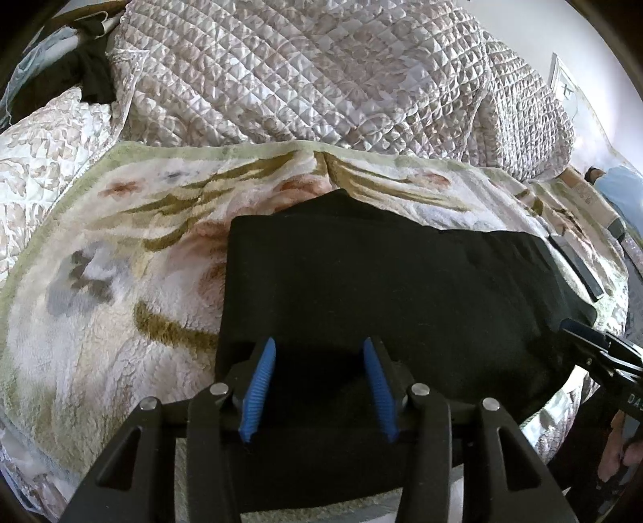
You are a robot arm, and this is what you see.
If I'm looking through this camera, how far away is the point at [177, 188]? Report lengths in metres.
0.252 metres
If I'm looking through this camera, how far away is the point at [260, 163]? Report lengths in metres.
0.331 metres
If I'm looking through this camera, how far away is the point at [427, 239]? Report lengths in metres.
0.207 metres
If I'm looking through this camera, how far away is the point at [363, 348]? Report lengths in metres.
0.129 metres
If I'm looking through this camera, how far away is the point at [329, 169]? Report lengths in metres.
0.329 metres
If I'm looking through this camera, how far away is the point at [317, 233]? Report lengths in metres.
0.184 metres
